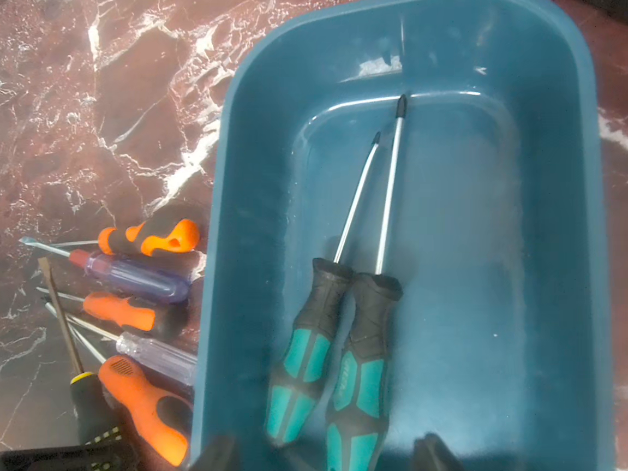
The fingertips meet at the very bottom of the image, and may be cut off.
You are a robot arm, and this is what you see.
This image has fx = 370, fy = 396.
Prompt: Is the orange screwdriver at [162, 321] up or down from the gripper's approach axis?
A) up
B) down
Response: B) down

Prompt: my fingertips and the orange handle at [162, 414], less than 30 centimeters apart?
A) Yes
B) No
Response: A) Yes

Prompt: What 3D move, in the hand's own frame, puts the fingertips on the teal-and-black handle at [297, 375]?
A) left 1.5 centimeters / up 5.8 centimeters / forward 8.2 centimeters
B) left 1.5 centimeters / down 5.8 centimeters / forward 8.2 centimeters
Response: B) left 1.5 centimeters / down 5.8 centimeters / forward 8.2 centimeters

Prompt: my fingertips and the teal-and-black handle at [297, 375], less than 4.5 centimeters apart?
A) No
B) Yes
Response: A) No

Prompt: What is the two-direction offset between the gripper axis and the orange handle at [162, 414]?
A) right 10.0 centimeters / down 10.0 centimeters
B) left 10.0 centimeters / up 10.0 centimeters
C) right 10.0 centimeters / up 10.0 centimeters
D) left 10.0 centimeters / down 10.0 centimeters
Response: D) left 10.0 centimeters / down 10.0 centimeters

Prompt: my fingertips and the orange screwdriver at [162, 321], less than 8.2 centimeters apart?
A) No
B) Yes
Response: A) No

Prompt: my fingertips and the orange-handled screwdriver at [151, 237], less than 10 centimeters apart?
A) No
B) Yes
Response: A) No

